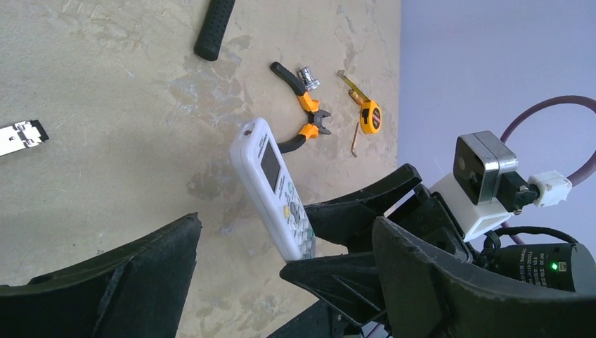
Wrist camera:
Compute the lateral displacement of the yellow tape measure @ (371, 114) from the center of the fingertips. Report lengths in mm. Maybe 134 mm right.
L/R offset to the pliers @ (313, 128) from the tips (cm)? I'd say 2.3 cm right.
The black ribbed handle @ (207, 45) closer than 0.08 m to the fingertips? No
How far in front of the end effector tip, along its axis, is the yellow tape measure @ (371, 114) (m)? Something like 0.362 m.
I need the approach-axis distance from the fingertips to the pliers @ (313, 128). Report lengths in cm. 22.6 cm in the pointing direction.
